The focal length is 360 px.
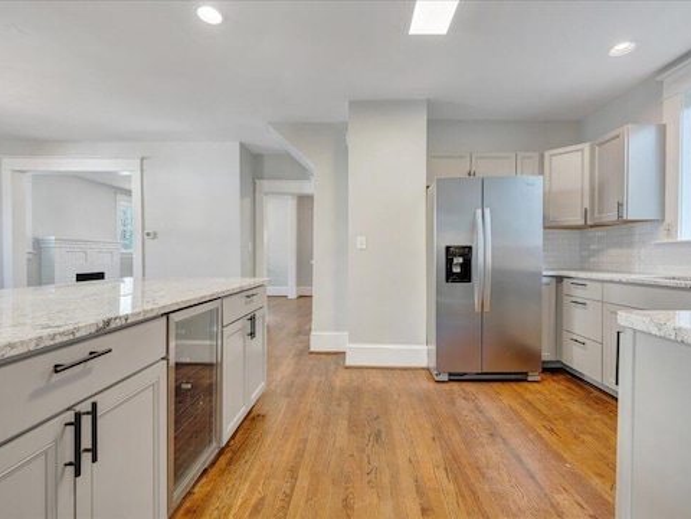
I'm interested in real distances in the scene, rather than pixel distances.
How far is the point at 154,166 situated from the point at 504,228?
4.33 metres

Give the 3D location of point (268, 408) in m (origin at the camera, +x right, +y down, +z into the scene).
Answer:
(-0.51, 0.99, 2.39)

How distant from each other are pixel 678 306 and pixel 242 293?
8.01 ft

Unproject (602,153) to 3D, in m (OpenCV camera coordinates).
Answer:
(2.18, -0.90, 2.99)

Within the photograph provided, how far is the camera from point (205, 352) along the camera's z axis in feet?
5.56

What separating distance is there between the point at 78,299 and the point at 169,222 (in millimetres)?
3770

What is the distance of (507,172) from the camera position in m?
3.52

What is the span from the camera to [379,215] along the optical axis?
328cm

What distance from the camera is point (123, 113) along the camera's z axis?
379 centimetres

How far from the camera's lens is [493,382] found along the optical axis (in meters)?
2.87

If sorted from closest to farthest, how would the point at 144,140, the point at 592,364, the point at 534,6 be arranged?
the point at 534,6, the point at 592,364, the point at 144,140

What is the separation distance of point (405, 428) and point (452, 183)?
1.86m

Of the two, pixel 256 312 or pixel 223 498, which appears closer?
pixel 223 498

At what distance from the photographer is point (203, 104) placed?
352cm

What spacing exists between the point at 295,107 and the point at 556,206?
8.75ft

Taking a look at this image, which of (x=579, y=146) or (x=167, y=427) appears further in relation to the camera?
(x=579, y=146)

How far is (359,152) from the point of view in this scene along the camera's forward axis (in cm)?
329

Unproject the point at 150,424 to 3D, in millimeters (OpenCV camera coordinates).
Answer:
(-634, 538, 1184)

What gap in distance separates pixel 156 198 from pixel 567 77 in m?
4.72

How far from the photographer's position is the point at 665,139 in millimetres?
2696

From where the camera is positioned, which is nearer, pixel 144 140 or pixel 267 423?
pixel 267 423

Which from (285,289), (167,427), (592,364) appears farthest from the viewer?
(285,289)

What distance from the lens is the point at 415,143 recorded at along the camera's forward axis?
128 inches
